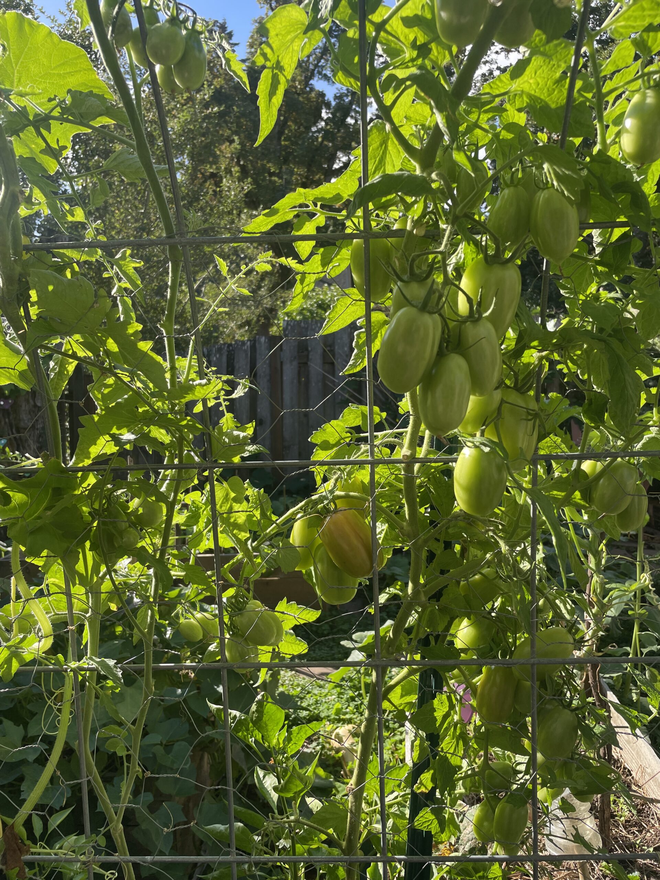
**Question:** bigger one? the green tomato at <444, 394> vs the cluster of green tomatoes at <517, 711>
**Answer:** cluster of green tomatoes

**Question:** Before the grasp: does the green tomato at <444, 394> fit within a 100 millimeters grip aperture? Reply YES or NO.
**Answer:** YES

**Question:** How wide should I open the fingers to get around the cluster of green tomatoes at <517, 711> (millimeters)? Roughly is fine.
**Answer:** 110

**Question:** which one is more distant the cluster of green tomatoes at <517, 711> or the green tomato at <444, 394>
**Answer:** cluster of green tomatoes

